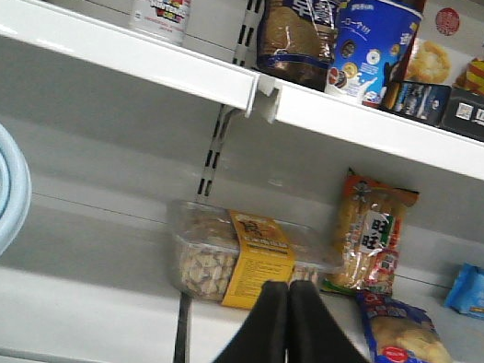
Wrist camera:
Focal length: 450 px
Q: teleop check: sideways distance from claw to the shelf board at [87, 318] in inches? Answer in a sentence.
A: The lateral shift required before the jaws line up with the shelf board at [87, 318] is 8.4 inches left.
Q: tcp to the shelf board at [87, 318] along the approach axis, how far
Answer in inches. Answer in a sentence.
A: Depth-wise, along the approach, the shelf board at [87, 318] lies in front of the fingers by 12.2 inches.
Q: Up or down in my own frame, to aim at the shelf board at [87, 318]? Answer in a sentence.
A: To aim directly at the shelf board at [87, 318], the end effector must shift, in its own camera frame, down.
